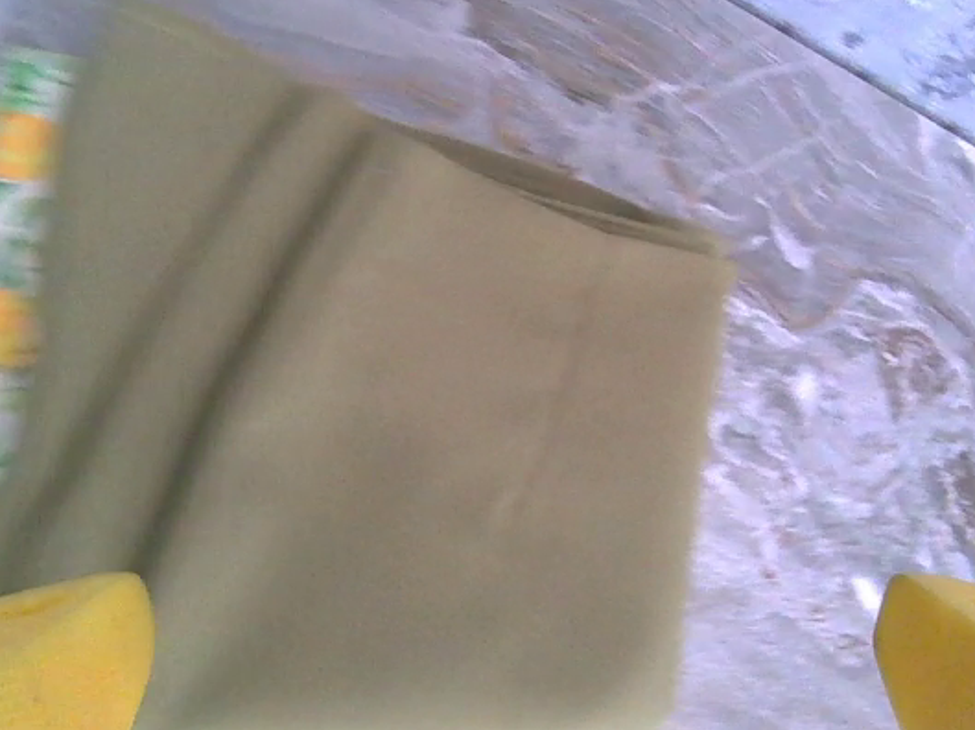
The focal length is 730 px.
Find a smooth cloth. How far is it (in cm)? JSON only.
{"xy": [376, 375], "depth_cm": 23.5}
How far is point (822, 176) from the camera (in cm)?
36.1
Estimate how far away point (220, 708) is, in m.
0.20
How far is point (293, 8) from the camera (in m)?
0.28
